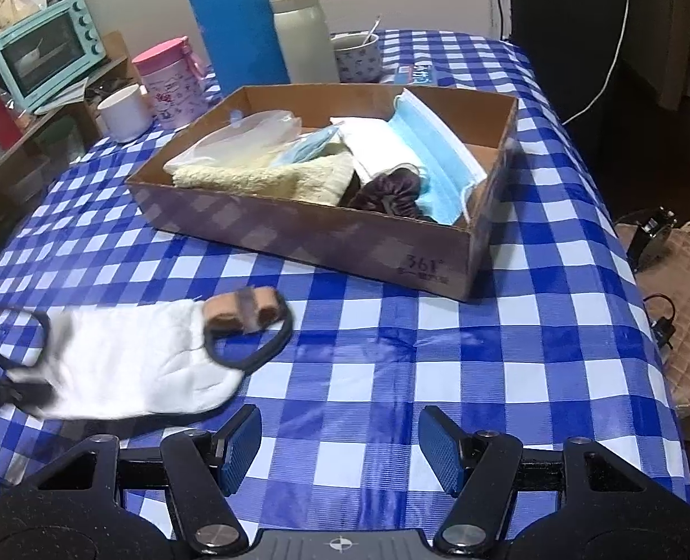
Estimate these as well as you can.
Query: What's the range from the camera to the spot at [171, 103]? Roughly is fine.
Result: 59 cm.
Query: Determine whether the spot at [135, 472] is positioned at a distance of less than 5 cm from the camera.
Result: No.
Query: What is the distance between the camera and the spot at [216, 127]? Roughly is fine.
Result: 47 cm.
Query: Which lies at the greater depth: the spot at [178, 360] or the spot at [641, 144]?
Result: The spot at [641, 144].
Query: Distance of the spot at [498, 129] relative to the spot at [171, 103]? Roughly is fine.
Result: 49 cm.
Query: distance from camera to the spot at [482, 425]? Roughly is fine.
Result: 22 cm.
